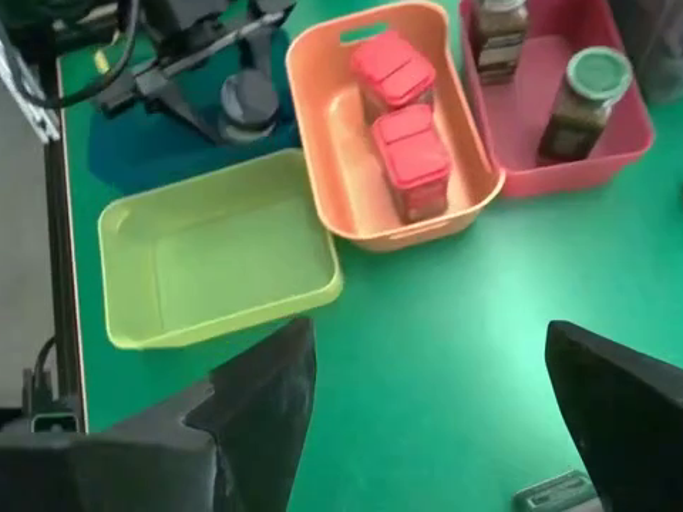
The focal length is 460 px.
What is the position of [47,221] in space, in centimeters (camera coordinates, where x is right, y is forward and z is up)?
(-29.7, 49.8, 3.5)

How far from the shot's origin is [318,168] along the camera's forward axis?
1.264 feet

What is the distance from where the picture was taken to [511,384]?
1.198 feet

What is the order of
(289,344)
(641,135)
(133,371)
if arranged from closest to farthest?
1. (289,344)
2. (641,135)
3. (133,371)

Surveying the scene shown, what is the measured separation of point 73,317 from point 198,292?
12.2 cm

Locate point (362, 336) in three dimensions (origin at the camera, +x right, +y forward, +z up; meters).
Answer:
(0.019, 0.400, -0.070)

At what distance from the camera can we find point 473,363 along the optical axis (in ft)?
1.234

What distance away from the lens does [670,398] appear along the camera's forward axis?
6.2cm

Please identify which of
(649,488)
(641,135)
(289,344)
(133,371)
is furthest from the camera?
(133,371)

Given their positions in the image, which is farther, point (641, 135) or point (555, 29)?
point (555, 29)

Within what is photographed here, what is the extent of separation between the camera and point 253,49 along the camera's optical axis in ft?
1.281

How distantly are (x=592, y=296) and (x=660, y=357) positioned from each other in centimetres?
7.1

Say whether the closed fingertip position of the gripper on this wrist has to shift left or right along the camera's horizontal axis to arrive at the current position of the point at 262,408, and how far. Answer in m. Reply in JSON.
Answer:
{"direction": "left", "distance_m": 0.034}

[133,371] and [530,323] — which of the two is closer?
[530,323]

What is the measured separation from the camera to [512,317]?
0.380 metres

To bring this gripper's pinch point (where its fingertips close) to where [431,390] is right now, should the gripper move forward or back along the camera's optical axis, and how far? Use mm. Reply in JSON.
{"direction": "forward", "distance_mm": 269}

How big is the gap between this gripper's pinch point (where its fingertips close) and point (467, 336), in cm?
29.3

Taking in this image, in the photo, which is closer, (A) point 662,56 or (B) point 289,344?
(B) point 289,344

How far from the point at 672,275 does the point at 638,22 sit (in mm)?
226

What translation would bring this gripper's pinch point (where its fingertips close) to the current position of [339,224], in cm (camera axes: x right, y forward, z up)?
(-2.2, 28.0, 4.6)

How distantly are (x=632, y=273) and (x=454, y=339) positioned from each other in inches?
6.44

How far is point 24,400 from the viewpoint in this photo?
15.79 inches

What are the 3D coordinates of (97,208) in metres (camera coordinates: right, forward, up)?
(-0.243, 0.488, 0.048)

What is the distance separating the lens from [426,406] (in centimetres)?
37.4

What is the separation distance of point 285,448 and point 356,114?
0.417m

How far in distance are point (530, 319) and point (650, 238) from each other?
0.131 metres

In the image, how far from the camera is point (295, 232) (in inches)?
17.31
